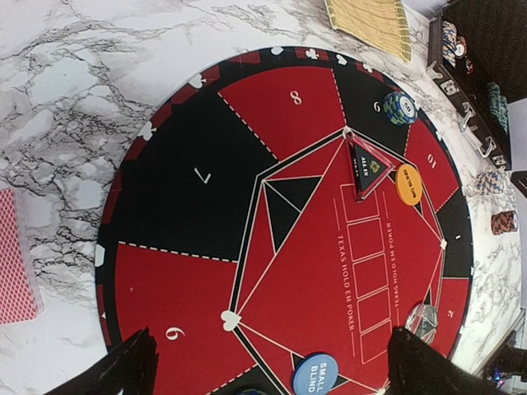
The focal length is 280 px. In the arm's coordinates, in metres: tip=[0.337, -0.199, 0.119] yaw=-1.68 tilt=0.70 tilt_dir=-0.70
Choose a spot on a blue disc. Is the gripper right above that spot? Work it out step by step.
Blue disc: pixel (315, 376)
Where the gripper would land: (208, 295)
Offset right in the picture ~ 0.092 m
Offset up in the picture ~ -0.085 m
Picture right, in the arm's axes = (cos(yaw), sin(yaw)) = (cos(-1.68), sin(-1.68)) = (-0.109, -0.994)
Picture up, in the arm's axes = (-sin(yaw), cos(yaw)) = (0.994, -0.109)
Move = offset right * picture right + offset up * picture up = 0.092 * (-0.109, -0.994) + (-0.085) * (0.994, -0.109) = (-0.095, -0.082) m
New position = tip + move = (0.337, -0.199) + (-0.095, -0.082) = (0.242, -0.281) m
Distance to move = sqrt((-0.095)**2 + (-0.082)**2) = 0.125 m
Lined up (within 0.02 m)? 0.125 >= 0.02, so no
